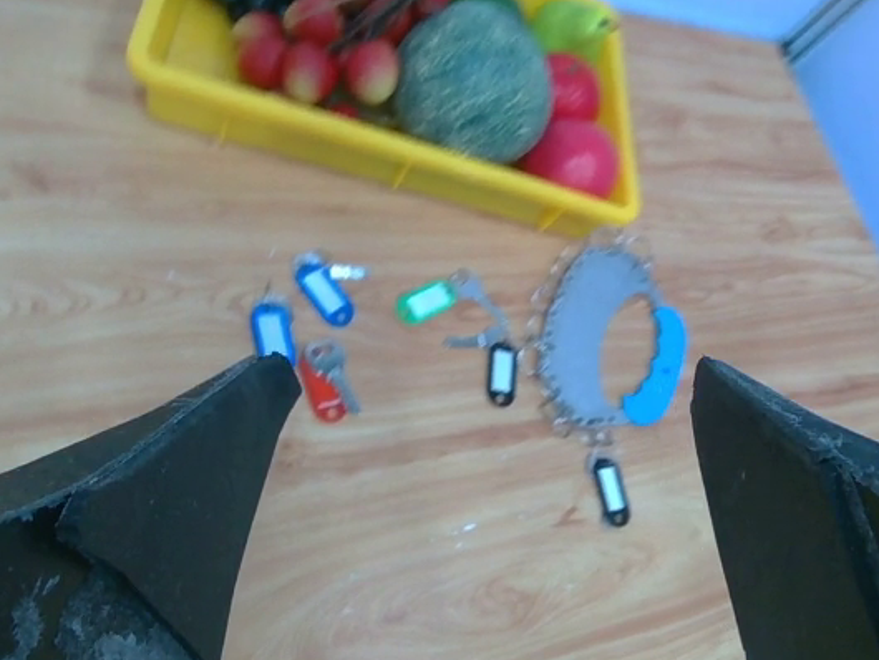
**Question:** Does the green-tagged key lie left or right of the jaws?
**Answer:** Going by the photo, left.

